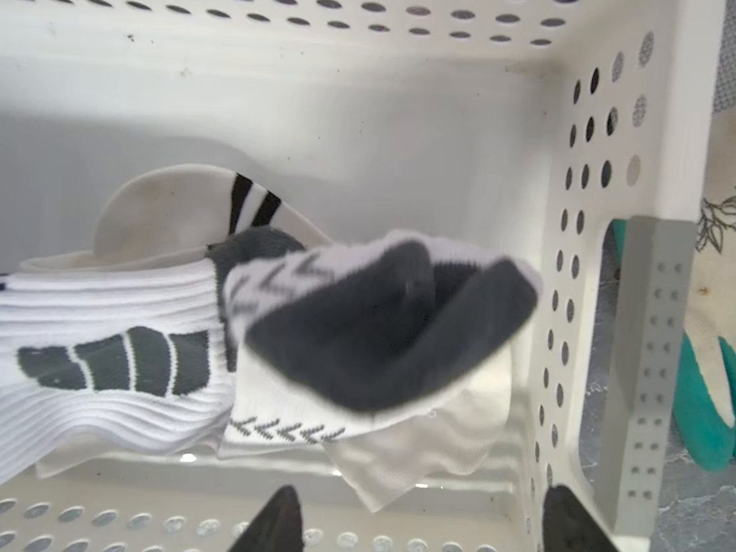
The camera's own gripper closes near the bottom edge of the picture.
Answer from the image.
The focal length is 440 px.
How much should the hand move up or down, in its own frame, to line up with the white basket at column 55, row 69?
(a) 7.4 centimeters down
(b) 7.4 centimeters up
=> (b) 7.4 centimeters up
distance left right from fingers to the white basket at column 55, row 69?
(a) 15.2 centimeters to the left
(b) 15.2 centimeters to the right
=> (a) 15.2 centimeters to the left
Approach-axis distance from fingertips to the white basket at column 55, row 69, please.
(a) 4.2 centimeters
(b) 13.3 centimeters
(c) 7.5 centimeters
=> (b) 13.3 centimeters
